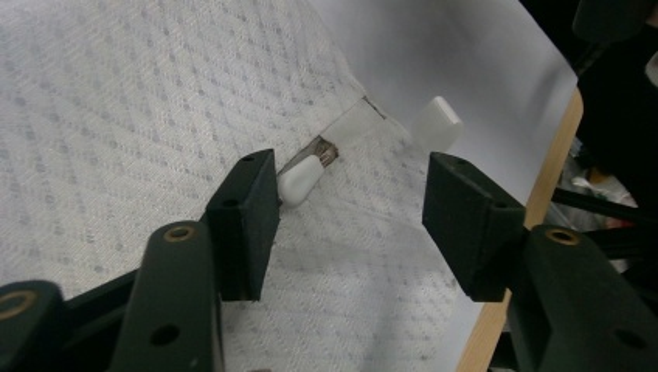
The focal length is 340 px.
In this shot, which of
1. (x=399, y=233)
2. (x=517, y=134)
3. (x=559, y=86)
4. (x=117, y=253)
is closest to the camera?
(x=117, y=253)

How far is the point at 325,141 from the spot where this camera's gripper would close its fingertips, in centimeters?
2.2

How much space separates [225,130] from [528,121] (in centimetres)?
17.6

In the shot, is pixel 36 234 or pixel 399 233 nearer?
pixel 36 234

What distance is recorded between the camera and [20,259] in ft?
0.268

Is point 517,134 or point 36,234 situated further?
point 517,134

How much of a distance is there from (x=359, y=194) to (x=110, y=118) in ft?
0.271

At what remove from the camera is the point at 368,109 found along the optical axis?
0.136 meters

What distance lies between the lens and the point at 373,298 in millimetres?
119

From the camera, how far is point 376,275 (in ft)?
0.400

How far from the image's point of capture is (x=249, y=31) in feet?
0.402

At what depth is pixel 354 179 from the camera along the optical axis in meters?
0.125

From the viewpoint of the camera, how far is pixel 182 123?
0.107 metres

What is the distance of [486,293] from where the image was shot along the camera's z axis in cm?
8.5

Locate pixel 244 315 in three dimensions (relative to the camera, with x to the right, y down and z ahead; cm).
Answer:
(-2.5, 3.8, 10.0)

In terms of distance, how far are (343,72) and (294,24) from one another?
27 mm

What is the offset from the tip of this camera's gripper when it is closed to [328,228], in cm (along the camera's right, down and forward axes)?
(-0.5, 1.9, 1.0)

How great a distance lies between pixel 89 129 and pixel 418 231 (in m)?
0.114

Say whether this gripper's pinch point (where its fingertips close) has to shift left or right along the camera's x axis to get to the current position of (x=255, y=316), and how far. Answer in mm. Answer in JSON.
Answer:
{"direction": "left", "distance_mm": 27}

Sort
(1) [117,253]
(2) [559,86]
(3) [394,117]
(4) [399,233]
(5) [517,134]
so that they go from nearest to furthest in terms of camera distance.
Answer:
(1) [117,253] < (4) [399,233] < (3) [394,117] < (5) [517,134] < (2) [559,86]

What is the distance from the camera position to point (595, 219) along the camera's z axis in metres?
1.361

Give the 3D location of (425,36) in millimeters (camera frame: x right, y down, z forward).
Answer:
(52, -80, 178)

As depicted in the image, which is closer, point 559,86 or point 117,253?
point 117,253

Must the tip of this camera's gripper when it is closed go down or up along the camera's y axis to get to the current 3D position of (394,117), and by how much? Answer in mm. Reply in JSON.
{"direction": "up", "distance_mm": 26}

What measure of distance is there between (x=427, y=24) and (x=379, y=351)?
16.4 cm

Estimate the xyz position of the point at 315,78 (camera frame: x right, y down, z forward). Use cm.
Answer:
(-0.5, -4.2, 13.2)

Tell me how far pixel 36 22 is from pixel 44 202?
51mm
